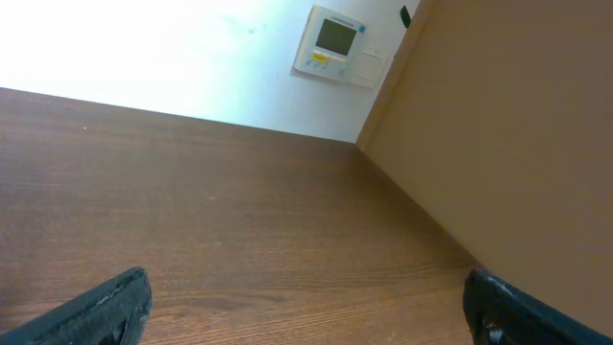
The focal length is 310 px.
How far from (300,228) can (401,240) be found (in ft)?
0.583

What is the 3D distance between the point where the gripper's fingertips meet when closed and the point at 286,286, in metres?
0.249

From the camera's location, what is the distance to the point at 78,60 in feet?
1.582

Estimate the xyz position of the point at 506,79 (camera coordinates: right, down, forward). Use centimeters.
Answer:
(33.8, -15.4, 51.5)

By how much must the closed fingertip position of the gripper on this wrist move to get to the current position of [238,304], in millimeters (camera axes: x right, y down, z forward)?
(-60, 89, 195)

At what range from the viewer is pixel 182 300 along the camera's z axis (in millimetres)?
273

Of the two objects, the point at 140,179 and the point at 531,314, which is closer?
the point at 531,314

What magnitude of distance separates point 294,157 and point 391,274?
0.296 metres

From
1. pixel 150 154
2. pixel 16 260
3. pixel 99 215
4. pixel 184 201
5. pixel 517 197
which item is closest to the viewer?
pixel 16 260

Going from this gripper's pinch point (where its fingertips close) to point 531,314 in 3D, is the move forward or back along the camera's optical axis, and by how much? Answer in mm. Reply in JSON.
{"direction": "back", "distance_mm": 28}

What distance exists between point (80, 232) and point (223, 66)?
15.16 inches

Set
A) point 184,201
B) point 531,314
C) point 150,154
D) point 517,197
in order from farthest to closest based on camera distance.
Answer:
point 517,197, point 150,154, point 184,201, point 531,314

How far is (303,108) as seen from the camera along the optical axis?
69.9 centimetres

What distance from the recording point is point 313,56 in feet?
2.073

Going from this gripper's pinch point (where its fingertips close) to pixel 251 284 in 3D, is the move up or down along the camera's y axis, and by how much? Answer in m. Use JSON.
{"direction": "down", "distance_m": 0.079}

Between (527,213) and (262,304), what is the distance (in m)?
0.422

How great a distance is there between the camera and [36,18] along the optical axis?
0.437 metres

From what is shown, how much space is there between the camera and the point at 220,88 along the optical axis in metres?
0.599

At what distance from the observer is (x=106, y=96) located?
1.726ft

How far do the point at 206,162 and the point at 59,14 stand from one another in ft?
0.965

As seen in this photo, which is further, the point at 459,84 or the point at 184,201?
the point at 459,84

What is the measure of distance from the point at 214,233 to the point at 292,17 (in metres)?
0.428

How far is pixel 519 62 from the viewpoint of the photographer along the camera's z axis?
1.635 ft

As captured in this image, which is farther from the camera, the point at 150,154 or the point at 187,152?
the point at 187,152

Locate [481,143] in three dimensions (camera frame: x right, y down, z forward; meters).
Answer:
(0.311, -0.049, 0.540)

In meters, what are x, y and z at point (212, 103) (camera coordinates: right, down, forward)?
(-0.179, -0.134, 0.608)

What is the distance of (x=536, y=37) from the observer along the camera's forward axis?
0.481 meters
